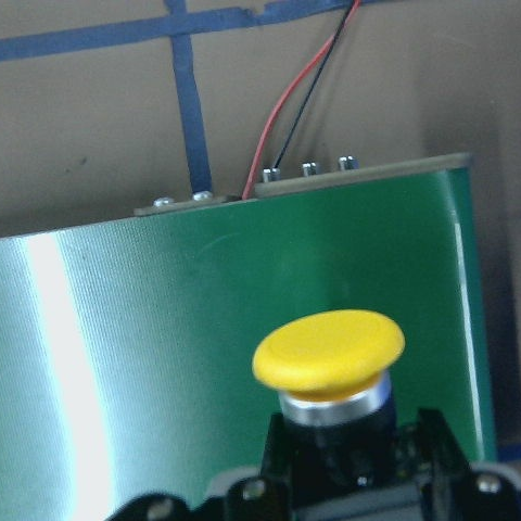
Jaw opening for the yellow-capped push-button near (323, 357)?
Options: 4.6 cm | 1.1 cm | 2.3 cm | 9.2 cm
4.6 cm
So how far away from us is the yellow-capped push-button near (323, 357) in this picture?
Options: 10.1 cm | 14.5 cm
14.5 cm
